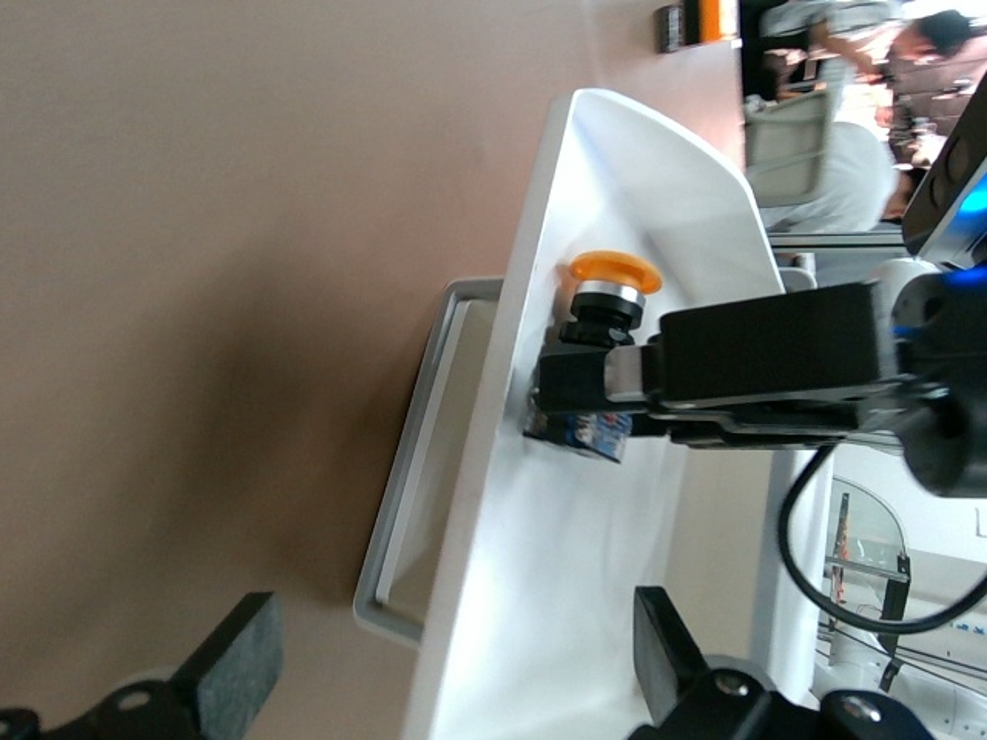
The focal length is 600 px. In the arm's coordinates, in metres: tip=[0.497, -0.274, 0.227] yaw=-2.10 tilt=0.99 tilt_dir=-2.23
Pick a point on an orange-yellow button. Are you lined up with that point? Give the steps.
Orange-yellow button: at (622, 269)
Spot straight below the gripper: (85, 460)
Offset right in the image ≈ 0.125 m
Offset up in the image ≈ 0.088 m
Image right, in the arm's axes = (cos(yaw), sin(yaw)) = (cos(-2.10), sin(-2.10)) = (-0.505, -0.863)
Image up, in the arm's axes = (-sin(yaw), cos(yaw)) = (0.863, -0.505)
Move = offset right × image right + offset up × image up = 0.125 × (-0.505, -0.863) + 0.088 × (0.863, -0.505) = (0.013, -0.152) m
New position = tip + move = (0.497, -0.274) + (0.013, -0.152) = (0.510, -0.426) m
Length of the move = √(0.013² + (-0.152)²) = 0.153 m
Lined up (within 0.02 m)? 0.153 ≥ 0.02, so no
